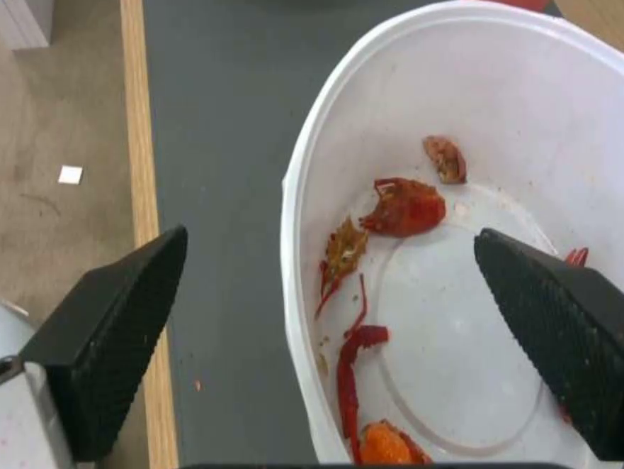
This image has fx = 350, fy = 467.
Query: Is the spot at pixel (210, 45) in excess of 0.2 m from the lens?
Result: Yep
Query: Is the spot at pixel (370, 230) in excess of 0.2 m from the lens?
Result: Yep
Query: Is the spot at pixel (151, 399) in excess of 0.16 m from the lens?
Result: Yep
